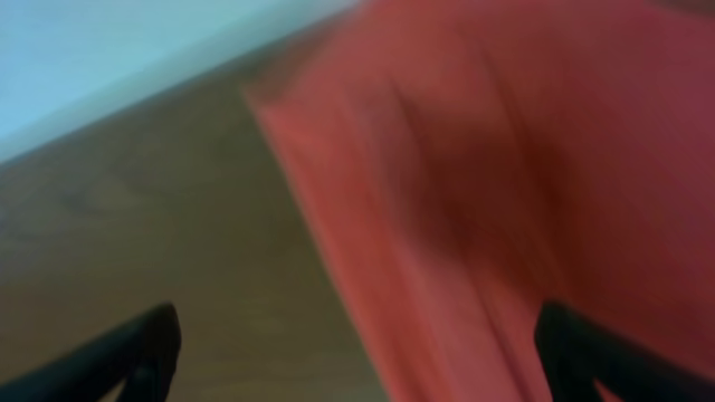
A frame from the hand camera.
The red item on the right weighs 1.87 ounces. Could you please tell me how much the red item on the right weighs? The red item on the right weighs 1.87 ounces.
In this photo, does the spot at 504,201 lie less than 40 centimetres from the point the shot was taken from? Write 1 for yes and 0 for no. 1
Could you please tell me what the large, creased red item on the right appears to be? It appears to be a piece of red cloth with some folds in it.
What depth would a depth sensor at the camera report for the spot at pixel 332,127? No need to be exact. 26 centimetres
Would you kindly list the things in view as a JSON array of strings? ["red cloth", "dark brown surface", "pale blue area", "black gripper fingers"]
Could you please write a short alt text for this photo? A blurry close-up of a folded red cloth on a dark brown surface, with black gripper tips at the bottom edge.
